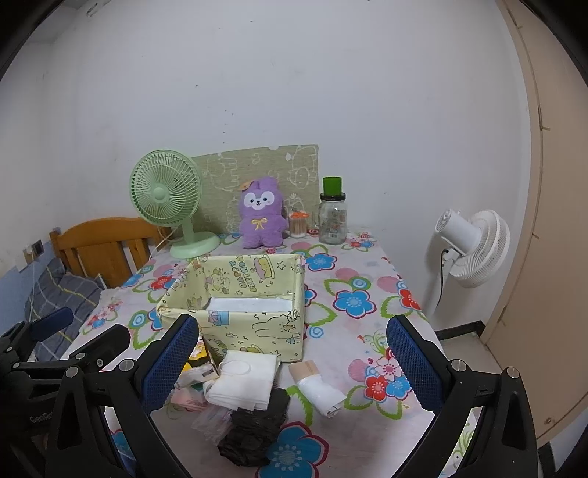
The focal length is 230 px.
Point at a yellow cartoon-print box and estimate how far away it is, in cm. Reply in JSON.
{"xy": [209, 279], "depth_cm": 40.2}
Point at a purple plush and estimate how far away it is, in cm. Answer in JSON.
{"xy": [262, 224], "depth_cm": 62.3}
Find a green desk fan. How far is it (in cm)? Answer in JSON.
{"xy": [164, 185], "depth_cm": 48.2}
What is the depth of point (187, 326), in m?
0.094
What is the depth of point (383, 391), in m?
0.231
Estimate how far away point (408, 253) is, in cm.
79.7
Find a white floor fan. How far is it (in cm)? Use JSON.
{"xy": [478, 241], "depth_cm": 54.6}
